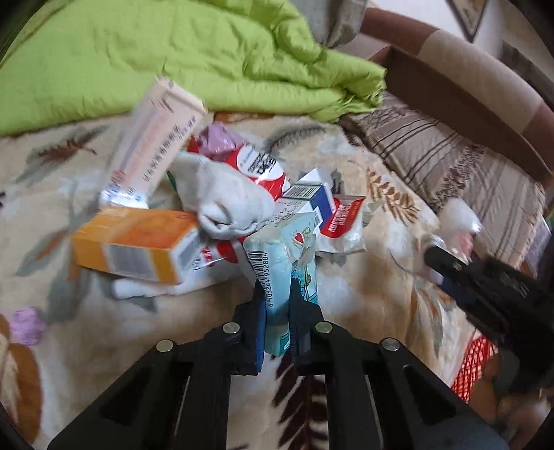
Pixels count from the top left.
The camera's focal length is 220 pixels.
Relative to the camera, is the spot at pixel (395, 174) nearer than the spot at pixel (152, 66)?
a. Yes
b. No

b. No

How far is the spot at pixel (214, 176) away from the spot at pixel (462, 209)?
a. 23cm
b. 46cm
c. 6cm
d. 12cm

a. 23cm

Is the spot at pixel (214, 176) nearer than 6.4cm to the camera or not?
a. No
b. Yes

a. No

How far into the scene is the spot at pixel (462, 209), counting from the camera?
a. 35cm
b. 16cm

b. 16cm

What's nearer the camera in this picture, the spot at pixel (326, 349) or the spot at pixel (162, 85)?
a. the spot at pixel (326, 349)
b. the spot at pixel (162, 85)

a. the spot at pixel (326, 349)

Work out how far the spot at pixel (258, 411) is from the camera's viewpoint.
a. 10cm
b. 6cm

a. 10cm

